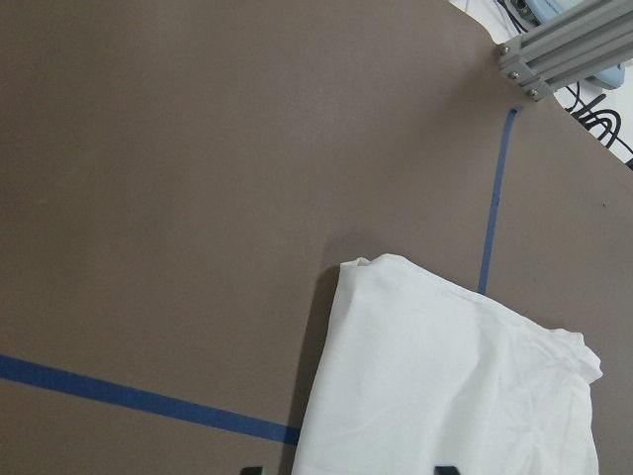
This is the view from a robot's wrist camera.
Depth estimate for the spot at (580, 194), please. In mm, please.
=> It's roughly 514 millimeters from the lens.
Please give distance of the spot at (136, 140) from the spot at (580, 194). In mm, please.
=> Close to 469 millimeters.
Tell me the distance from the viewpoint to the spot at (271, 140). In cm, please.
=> That's 31.1 centimeters.
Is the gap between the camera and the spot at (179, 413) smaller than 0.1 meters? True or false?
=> false
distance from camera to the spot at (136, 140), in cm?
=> Looks like 26.3 centimeters.
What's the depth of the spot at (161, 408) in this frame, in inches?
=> Depth: 9.8 inches.
